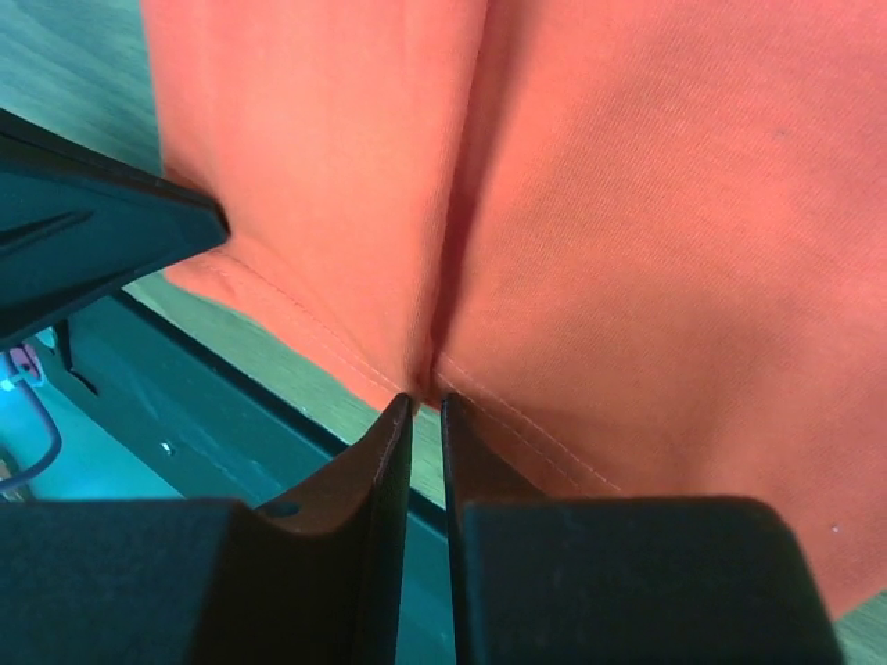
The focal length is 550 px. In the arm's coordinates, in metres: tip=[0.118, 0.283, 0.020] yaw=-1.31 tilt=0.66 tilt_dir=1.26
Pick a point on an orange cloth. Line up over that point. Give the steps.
Orange cloth: at (599, 218)
Going straight down, the gripper lands at: (431, 400)
Gap right in the picture ~ 0.039 m
Gap up in the picture ~ 0.059 m
Picture right, in the arm's axes = (cos(yaw), sin(yaw)) = (cos(-1.31), sin(-1.31)) = (0.258, -0.966)
Picture up, in the arm's axes = (-sin(yaw), cos(yaw)) = (0.966, 0.258)
Move = gap right * picture right + gap up * picture up = 0.039 * (0.258, -0.966) + 0.059 * (0.966, 0.258) = (0.067, -0.022) m
Target = tip + move = (0.118, 0.283) + (0.067, -0.022) = (0.185, 0.261) m
Distance to move = sqrt(0.067**2 + (-0.022)**2) = 0.071 m
Already lined up (within 0.02 m)? 0.071 >= 0.02, so no
